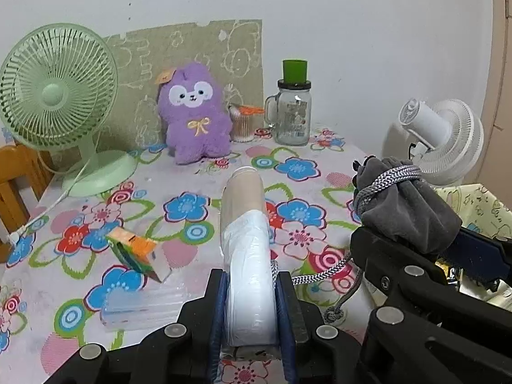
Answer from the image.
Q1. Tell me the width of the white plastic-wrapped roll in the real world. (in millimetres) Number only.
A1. 20

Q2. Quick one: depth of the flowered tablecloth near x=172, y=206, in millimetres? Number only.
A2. 437

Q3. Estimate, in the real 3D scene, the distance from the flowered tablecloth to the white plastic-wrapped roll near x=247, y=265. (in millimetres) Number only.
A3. 346

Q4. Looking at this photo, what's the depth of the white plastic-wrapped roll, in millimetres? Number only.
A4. 113

